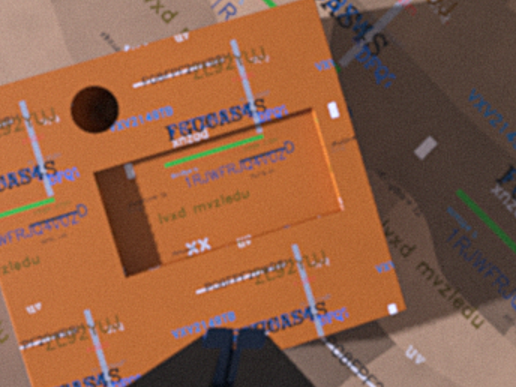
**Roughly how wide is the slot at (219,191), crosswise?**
5 centimeters.

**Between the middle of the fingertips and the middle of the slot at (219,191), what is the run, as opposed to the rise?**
3 centimeters.

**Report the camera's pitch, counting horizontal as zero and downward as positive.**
84°.

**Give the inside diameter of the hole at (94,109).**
2 centimeters.

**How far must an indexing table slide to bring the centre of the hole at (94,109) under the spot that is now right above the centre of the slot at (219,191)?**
7 centimeters.

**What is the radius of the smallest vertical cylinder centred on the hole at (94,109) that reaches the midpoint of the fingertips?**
9 centimeters.

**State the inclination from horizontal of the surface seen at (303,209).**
1°.

